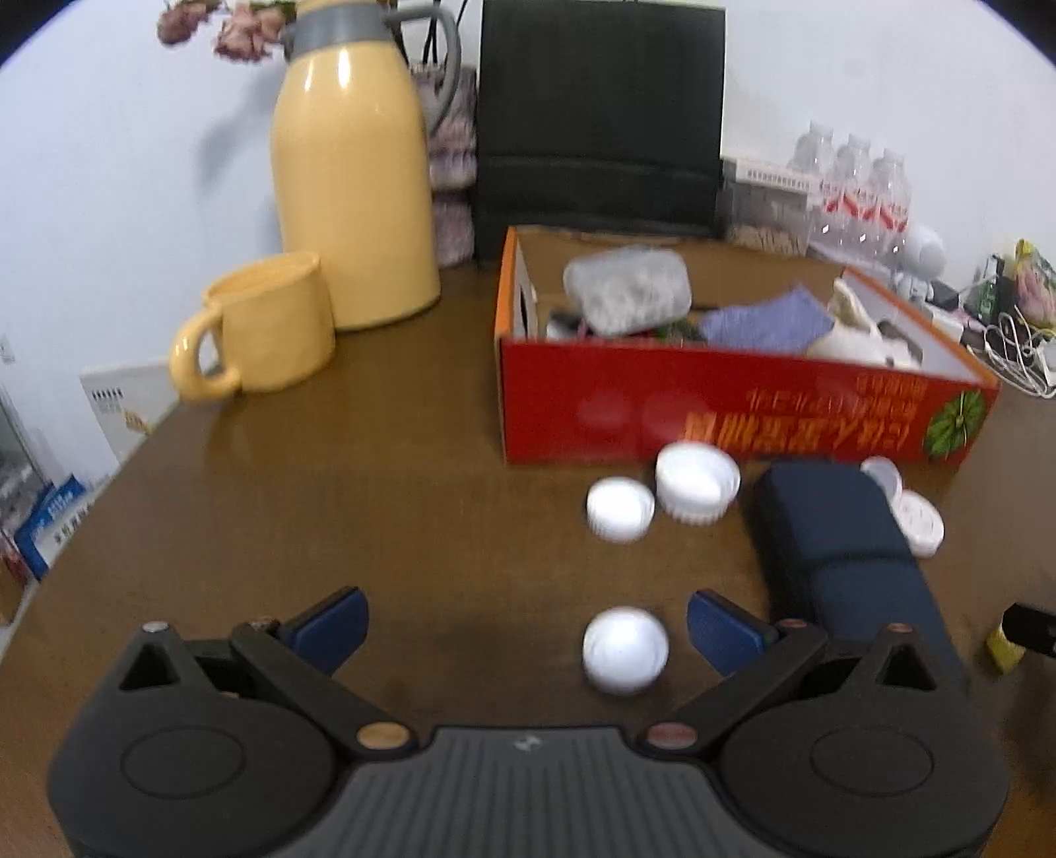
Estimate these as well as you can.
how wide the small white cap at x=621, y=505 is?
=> Approx. 0.030 m.
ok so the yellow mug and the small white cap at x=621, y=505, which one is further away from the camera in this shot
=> The yellow mug.
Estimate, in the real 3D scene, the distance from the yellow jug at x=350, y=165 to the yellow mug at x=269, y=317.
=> Approx. 0.137 m.
